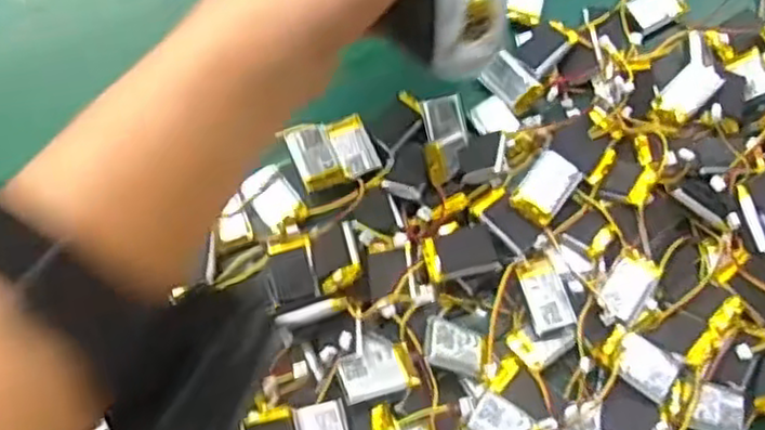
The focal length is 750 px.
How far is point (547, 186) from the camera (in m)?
0.338
